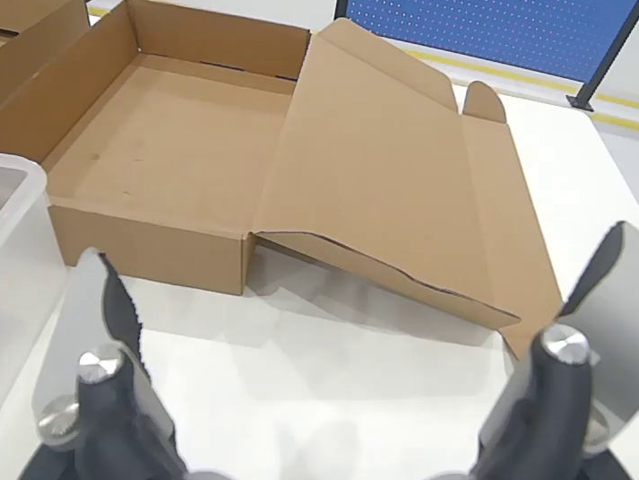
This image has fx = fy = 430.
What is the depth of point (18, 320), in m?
0.255
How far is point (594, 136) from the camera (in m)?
0.561
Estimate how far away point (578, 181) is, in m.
0.487
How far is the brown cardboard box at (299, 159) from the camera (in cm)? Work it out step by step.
Actual size: about 48.1 cm
Opposite edges: (5, 100), (531, 207)
Size in the image = sqrt((531 - 5)^2 + (207 - 100)^2) = 537 px
Depth = focal length * actual size / size in the image = 430 * 48.1 / 537 = 38.5 cm
